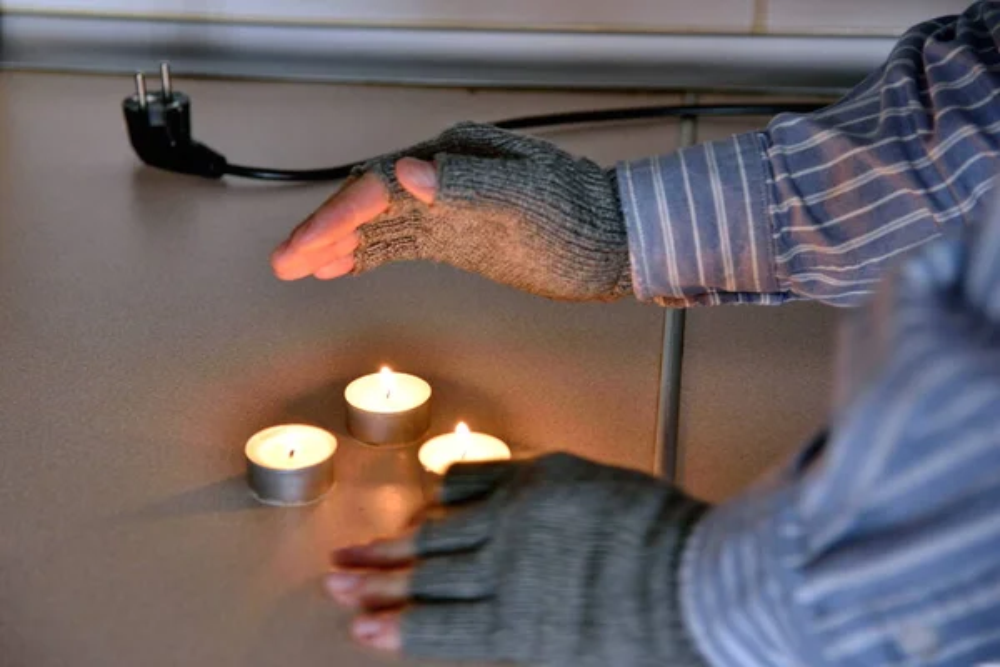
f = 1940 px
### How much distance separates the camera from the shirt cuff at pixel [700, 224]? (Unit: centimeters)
85.7

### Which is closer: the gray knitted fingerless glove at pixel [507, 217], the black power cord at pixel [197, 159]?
gray knitted fingerless glove

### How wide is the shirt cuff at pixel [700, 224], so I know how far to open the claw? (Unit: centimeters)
6.9

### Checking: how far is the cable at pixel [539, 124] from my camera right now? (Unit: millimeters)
1081

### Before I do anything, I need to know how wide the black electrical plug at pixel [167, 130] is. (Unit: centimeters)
3.6

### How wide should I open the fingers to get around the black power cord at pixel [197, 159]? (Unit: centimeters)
0.6

